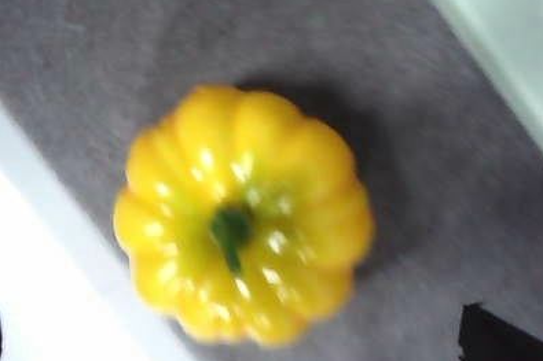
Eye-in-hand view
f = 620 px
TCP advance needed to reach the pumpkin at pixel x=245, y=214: 0.058 meters
